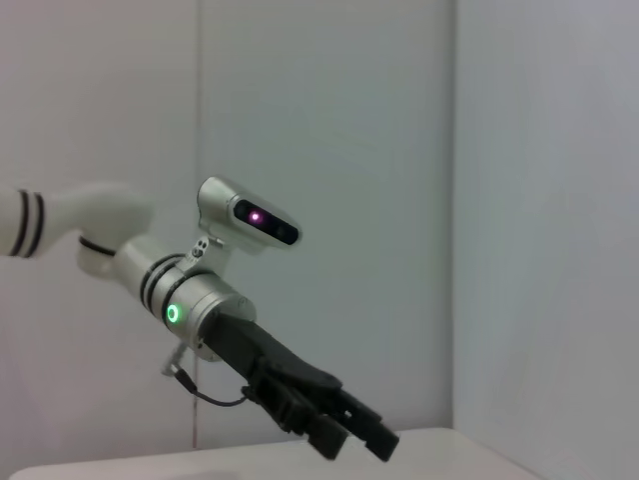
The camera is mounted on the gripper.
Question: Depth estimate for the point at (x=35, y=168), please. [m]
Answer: 0.667

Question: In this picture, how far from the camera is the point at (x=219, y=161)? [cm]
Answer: 71.8

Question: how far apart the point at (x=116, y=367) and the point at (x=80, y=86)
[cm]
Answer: 31.8

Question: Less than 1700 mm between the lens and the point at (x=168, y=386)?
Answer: yes

